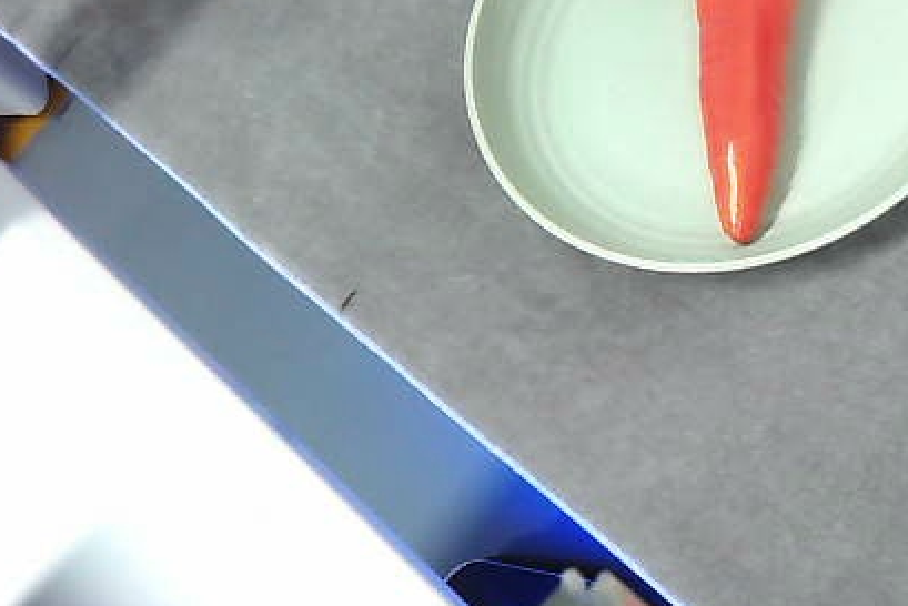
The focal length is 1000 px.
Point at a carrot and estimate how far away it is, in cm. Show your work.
Pixel: (744, 52)
Opposite edges: (700, 65), (787, 65)
Size in the image = 787 - 700 = 87 px
Real size: about 3.1 cm
Depth = focal length * real size / size in the image = 1000 * 3.1 / 87 = 35.6 cm
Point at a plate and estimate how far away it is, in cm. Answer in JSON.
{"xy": [596, 85], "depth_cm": 39.7}
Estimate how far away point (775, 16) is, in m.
0.362
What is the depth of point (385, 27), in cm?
43.7
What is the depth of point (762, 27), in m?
0.358
